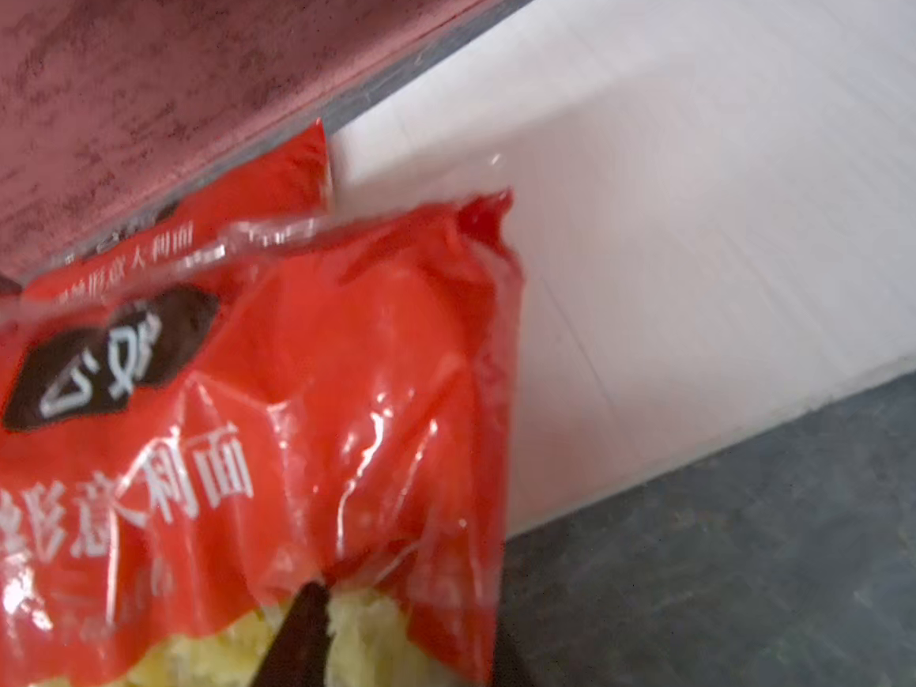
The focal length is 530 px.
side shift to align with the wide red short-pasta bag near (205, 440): 3.5 cm left
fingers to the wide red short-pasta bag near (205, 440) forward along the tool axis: 2.5 cm
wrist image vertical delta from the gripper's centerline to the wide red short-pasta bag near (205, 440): 1.6 cm up
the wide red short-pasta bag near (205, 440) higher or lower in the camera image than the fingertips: higher
